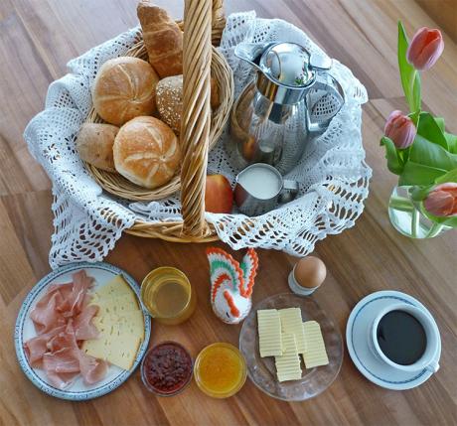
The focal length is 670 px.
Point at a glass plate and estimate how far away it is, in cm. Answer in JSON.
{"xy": [267, 363], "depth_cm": 97.0}
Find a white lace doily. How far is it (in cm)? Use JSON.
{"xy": [113, 214], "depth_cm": 95.6}
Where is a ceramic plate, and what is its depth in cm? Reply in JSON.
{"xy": [30, 333], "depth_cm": 97.3}
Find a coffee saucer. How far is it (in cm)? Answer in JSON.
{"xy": [363, 347], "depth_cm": 97.2}
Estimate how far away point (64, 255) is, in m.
0.984
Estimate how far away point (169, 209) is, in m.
1.026
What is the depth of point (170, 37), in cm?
106.5
